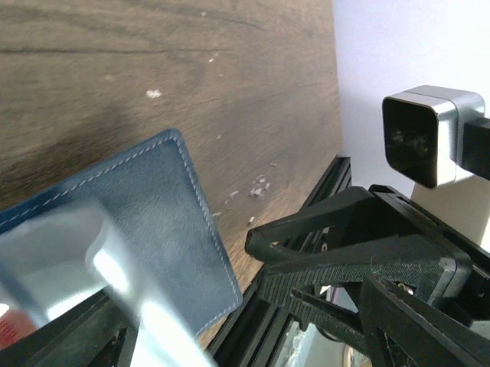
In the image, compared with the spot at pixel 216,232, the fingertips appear lower.
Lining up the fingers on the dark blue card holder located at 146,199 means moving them 40mm left and 18mm up.
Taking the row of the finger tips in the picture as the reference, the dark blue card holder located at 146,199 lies above it.
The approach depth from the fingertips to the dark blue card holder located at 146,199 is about 31mm.
